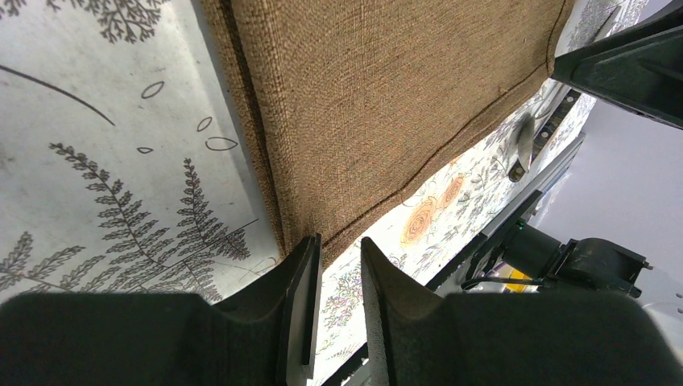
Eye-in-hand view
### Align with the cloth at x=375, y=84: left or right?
right

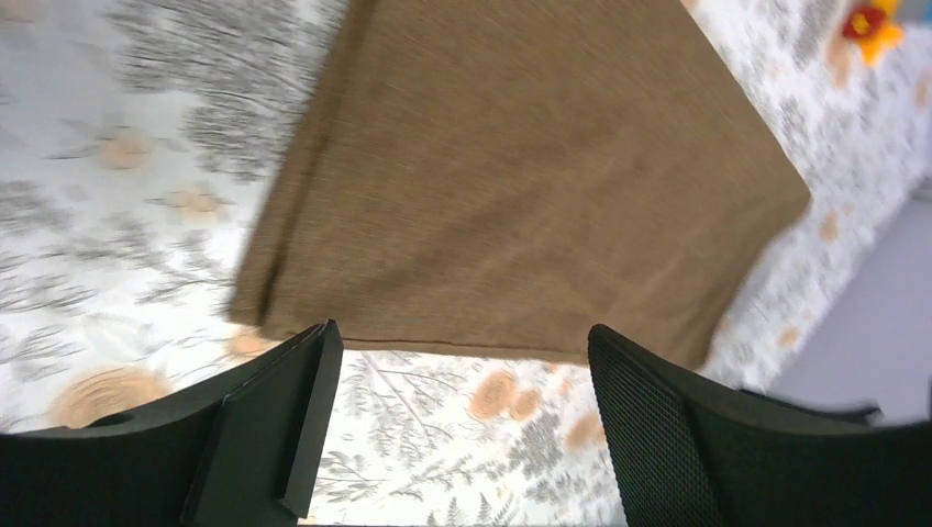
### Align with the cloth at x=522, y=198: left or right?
right

